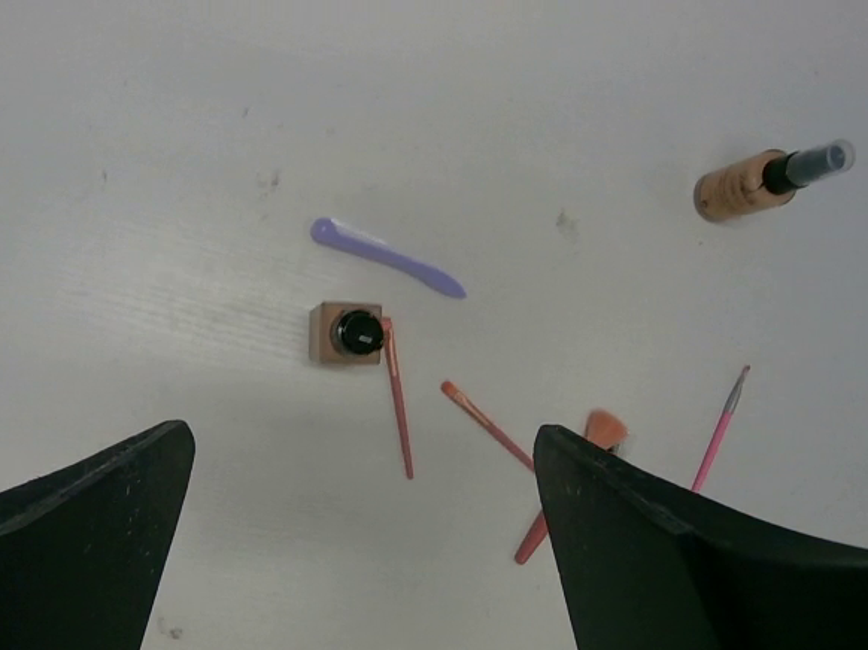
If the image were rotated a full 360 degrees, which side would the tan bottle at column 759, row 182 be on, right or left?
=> right
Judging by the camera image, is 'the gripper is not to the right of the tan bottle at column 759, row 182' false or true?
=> true
